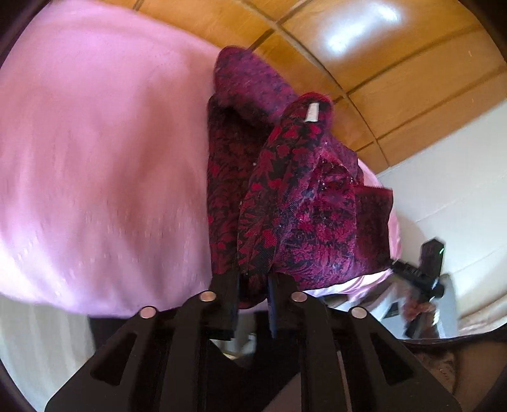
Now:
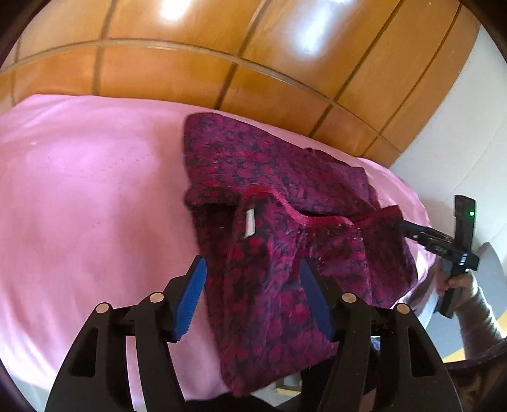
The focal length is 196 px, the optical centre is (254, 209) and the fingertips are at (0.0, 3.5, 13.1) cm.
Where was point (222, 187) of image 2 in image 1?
[250, 99]
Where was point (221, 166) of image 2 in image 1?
[249, 87]
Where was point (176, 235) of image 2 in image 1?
[190, 127]
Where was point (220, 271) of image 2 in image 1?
[228, 164]
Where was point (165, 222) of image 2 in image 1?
[183, 114]
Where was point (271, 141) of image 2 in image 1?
[291, 92]
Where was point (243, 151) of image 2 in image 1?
[267, 87]
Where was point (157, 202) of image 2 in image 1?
[180, 97]
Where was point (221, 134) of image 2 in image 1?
[253, 69]
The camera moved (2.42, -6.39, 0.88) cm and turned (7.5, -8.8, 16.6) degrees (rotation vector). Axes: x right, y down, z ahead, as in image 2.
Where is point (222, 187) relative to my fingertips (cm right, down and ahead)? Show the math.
Same point in image 1: (250, 99)
Lens distortion: too large to triangulate
Estimated depth: about 18.8 cm
Right of the camera = (x - centre x) * depth / focal length = (222 - 254) * 18.8 / 196 = -3.1 cm
Down from the camera = (y - centre y) * depth / focal length = (187 - 209) * 18.8 / 196 = -2.1 cm
From the fingertips = (right, down, depth) - fingertips = (-3.1, -2.1, 18.8) - (0.0, 3.5, 13.1) = (-3.1, -5.6, 5.7) cm
Between the fingers? no
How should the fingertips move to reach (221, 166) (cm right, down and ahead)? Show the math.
Same point in image 1: (249, 87)
Lens distortion: too large to triangulate
Estimated depth: about 20.8 cm
Right of the camera = (x - centre x) * depth / focal length = (221 - 254) * 20.8 / 196 = -3.5 cm
Down from the camera = (y - centre y) * depth / focal length = (166 - 209) * 20.8 / 196 = -4.6 cm
From the fingertips = (right, down, depth) - fingertips = (-3.5, -4.6, 20.8) - (0.0, 3.5, 13.1) = (-3.5, -8.1, 7.7) cm
Between the fingers? no
